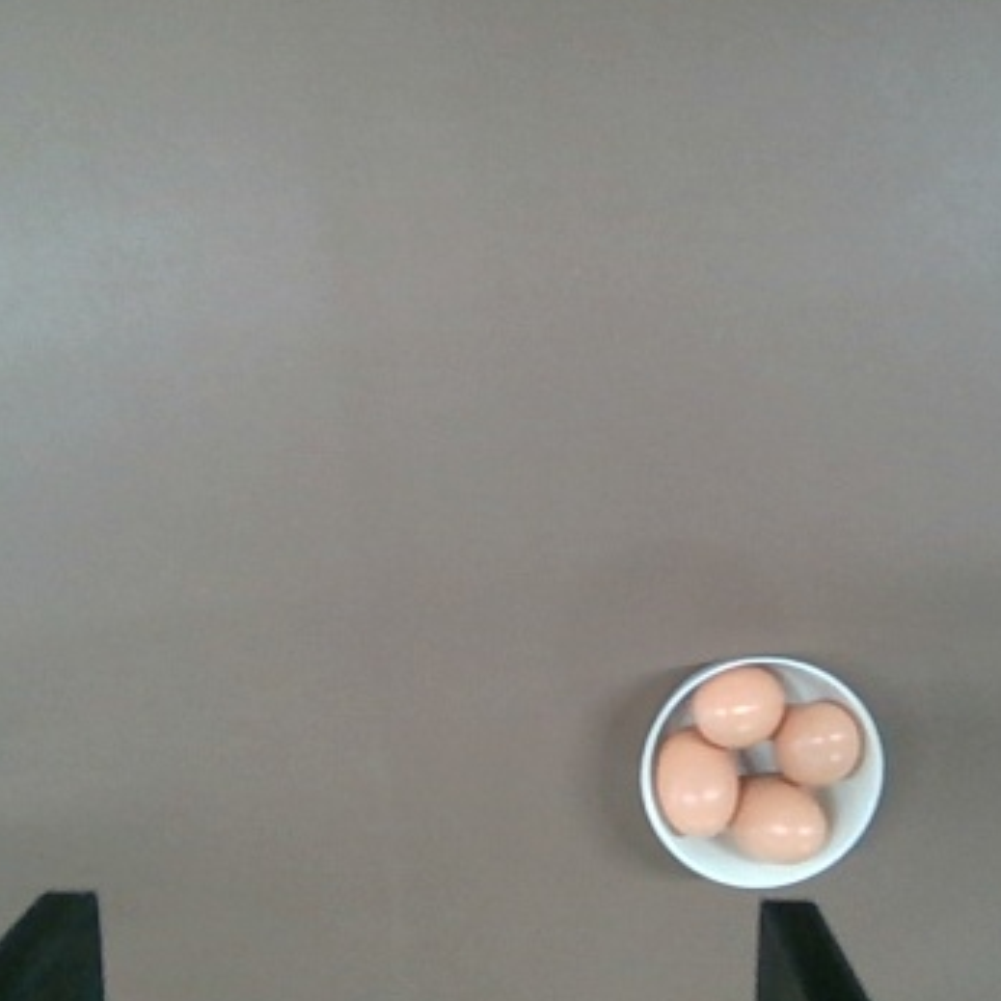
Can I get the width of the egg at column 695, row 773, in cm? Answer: Probably around 4.0 cm.
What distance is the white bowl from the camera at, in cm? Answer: Maybe 55.9 cm.
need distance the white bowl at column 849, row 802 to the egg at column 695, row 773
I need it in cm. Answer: 8.0 cm or so.
